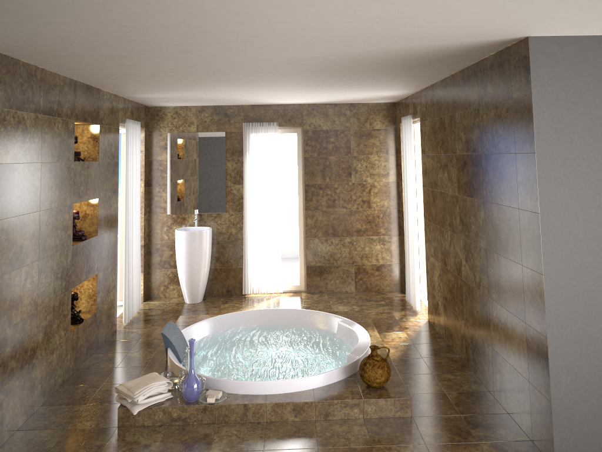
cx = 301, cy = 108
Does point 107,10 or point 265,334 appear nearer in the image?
point 107,10

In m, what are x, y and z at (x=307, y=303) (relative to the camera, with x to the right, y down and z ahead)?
(0.08, 2.38, 6.22)

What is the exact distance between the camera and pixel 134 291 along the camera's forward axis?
588cm

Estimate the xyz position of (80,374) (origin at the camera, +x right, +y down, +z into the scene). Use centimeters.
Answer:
(-186, 224, 429)

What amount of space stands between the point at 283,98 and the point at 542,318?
3852mm

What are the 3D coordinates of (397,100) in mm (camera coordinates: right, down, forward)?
(1285, -107, 6749)

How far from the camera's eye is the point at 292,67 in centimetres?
404

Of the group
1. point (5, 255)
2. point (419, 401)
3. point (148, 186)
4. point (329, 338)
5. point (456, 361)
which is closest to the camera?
point (5, 255)

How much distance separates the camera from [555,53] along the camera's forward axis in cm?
311

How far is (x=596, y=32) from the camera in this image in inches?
120

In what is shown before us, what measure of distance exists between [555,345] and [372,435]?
129 centimetres

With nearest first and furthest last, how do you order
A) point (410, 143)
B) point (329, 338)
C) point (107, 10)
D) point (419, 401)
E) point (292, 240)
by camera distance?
1. point (107, 10)
2. point (419, 401)
3. point (329, 338)
4. point (410, 143)
5. point (292, 240)

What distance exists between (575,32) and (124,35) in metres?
2.66

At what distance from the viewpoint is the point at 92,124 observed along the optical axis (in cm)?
493

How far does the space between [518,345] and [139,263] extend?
435 centimetres

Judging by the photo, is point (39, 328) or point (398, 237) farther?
point (398, 237)

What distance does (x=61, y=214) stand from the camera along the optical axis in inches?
163

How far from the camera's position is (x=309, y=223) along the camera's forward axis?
674 cm

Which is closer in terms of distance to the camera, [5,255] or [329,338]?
[5,255]

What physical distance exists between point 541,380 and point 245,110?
4.69m

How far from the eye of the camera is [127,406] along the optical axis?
3.43 meters

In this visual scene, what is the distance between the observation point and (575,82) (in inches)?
122

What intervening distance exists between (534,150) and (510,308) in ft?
3.78
